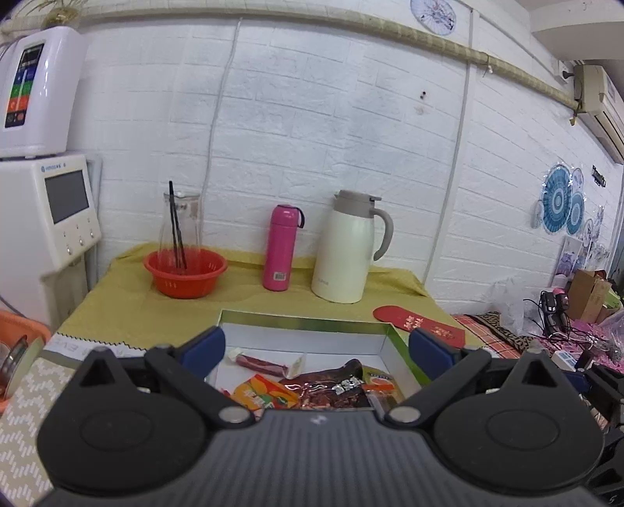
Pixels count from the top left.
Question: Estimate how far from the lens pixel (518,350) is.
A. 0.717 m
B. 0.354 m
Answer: A

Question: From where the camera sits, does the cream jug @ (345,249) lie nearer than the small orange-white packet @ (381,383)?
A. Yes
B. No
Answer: B

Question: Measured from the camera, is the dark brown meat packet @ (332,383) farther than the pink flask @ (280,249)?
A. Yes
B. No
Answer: B

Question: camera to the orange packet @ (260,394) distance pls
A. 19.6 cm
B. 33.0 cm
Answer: B

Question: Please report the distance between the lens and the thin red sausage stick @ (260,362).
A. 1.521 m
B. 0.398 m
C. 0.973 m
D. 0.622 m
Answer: B

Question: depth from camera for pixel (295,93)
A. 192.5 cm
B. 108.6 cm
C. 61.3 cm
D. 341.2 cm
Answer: C

